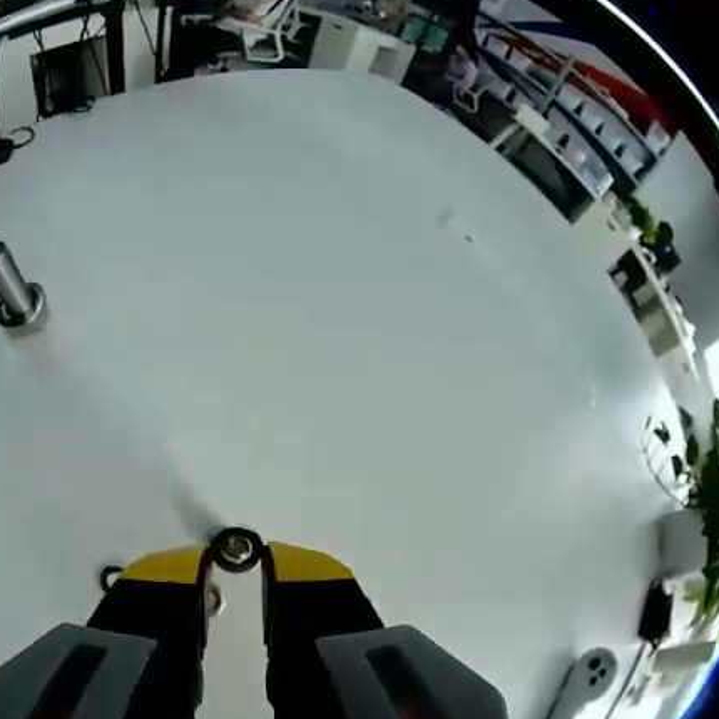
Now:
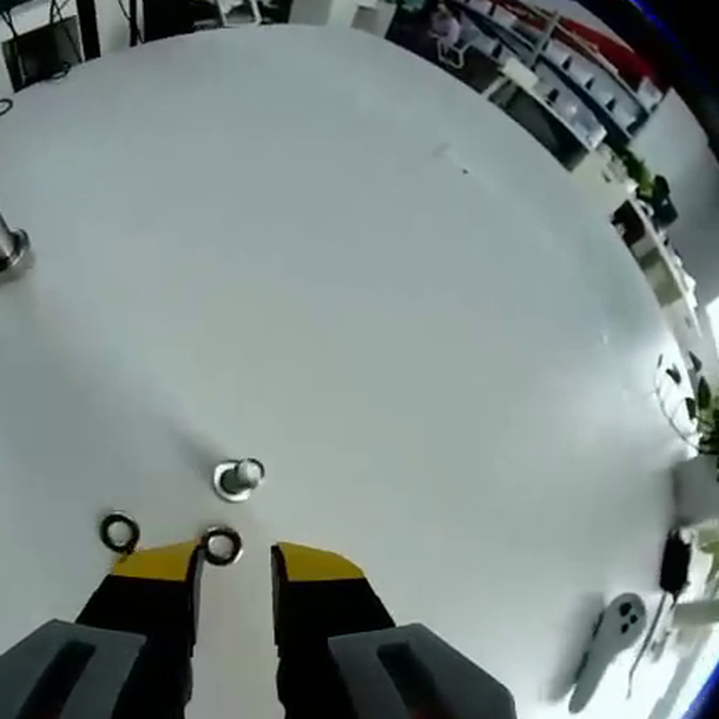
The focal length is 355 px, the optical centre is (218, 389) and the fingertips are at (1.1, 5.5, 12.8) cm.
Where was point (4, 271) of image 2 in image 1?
[20, 326]
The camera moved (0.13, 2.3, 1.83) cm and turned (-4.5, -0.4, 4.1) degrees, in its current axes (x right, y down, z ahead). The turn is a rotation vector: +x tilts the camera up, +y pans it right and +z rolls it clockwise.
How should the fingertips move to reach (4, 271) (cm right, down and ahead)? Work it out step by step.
Match in image 1: (20, 326)
Lens distortion: too large to triangulate
Depth ~ 17.1 cm
Right of the camera ~ -12.6 cm
Down from the camera ~ -6.9 cm
Offset = (right, down, depth) - fingertips = (-12.6, -6.9, 17.1) - (1.1, 5.5, 12.8) = (-13.7, -12.4, 4.3) cm
Between the fingers? no
